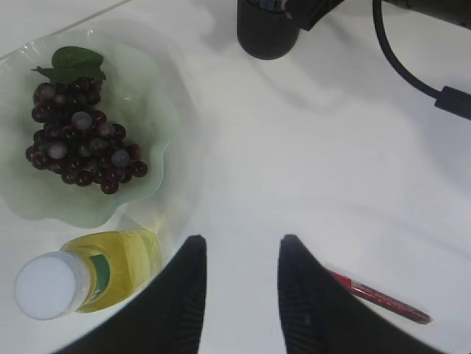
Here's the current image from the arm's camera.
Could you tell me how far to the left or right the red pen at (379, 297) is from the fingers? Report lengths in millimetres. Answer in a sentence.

The left/right displacement of the red pen at (379, 297) relative to the tool tip is 157 millimetres to the right.

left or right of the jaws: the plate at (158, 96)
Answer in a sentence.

To center on the plate at (158, 96), the arm must translate left.

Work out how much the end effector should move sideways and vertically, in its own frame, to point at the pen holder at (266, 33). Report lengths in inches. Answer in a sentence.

Aligning the claw with the pen holder at (266, 33) in gripper coordinates takes 1.2 inches to the right and 2.5 inches up.

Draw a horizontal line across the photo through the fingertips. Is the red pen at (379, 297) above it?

No.

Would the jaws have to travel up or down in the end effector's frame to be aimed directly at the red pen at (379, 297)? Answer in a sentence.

To aim directly at the red pen at (379, 297), the end effector must shift, in its own frame, down.

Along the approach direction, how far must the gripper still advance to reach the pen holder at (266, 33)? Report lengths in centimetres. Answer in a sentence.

Counting only the direction the gripper points, the pen holder at (266, 33) is ahead of the jaw tips by 33.5 centimetres.

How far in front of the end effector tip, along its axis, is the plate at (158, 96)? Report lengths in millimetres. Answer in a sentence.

The fingertips would come level with the plate at (158, 96) after a forward move of 312 millimetres.

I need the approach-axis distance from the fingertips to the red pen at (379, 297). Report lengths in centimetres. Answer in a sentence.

Moving straight along its axis, the tool tip reaches the level of the red pen at (379, 297) after 22.9 centimetres.

